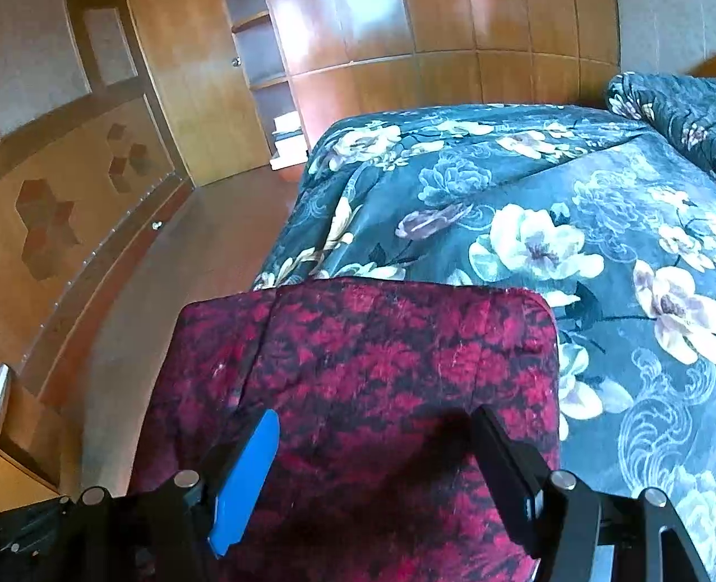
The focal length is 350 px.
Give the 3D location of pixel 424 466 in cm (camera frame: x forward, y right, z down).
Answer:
(11.1, 2.4, 6.3)

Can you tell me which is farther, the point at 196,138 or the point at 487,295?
the point at 196,138

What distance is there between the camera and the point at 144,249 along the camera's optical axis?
6.344ft

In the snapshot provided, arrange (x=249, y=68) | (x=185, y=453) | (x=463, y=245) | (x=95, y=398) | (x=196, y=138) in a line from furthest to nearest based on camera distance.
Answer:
(x=196, y=138), (x=249, y=68), (x=95, y=398), (x=463, y=245), (x=185, y=453)

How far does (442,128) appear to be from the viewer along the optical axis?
0.792 metres

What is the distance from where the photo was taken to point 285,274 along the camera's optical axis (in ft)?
1.503

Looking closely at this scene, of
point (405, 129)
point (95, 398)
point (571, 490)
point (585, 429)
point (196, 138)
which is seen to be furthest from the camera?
point (196, 138)

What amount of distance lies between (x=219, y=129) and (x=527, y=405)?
2762mm

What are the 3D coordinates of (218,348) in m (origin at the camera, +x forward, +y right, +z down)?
(0.146, -0.064, 0.025)

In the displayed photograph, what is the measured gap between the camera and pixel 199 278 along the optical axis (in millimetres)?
1553

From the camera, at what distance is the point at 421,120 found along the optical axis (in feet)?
2.752

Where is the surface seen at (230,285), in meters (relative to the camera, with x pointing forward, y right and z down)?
(1.448, -0.564, -0.031)

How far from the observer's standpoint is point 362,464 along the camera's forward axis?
0.375 feet

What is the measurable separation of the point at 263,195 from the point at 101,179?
107.4 centimetres

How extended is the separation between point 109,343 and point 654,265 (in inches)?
75.48

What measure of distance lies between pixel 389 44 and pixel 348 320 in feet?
6.364

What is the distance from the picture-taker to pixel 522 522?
0.062 metres

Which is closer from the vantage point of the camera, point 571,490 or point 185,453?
point 571,490

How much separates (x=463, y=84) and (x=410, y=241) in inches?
68.50

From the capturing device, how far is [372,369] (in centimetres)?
13.4

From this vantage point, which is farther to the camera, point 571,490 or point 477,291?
point 477,291

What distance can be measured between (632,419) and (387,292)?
25.2 cm

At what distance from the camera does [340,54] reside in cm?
155.7
